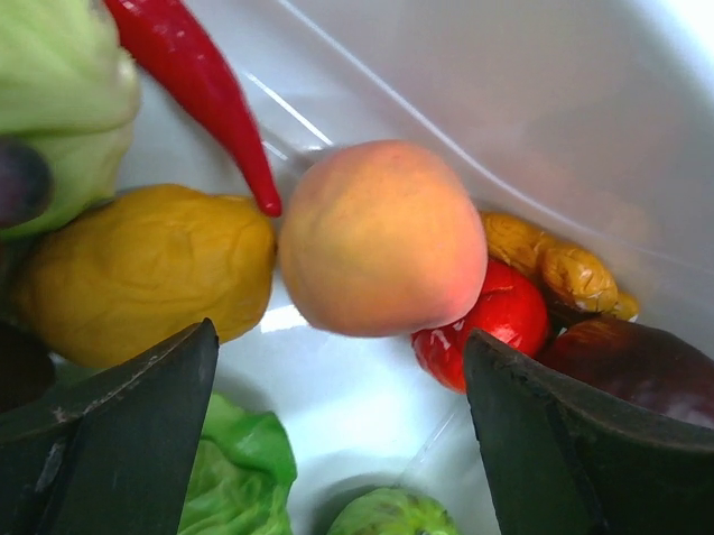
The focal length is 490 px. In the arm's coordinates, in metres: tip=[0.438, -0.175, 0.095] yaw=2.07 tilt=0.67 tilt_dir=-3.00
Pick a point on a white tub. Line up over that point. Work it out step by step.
White tub: at (620, 114)
Spot straight below the gripper: (330, 325)
Error right in the picture: about 0.052 m
Error up in the picture: about 0.063 m
Picture right, in the arm's axes = (cos(yaw), sin(yaw)) = (cos(2.07), sin(2.07)) = (-0.479, 0.878)
Picture up, in the arm's axes = (-sin(yaw), cos(yaw)) = (-0.878, -0.479)
Move = error right * picture right + error up * picture up = 0.052 * (-0.479, 0.878) + 0.063 * (-0.878, -0.479) = (-0.080, 0.015) m
New position = tip + move = (0.438, -0.175) + (-0.080, 0.015) = (0.358, -0.160) m
Length of the move = sqrt((-0.080)^2 + 0.015^2) = 0.081 m
Lined up before the move (within 0.02 m)? 0.081 >= 0.02, so no
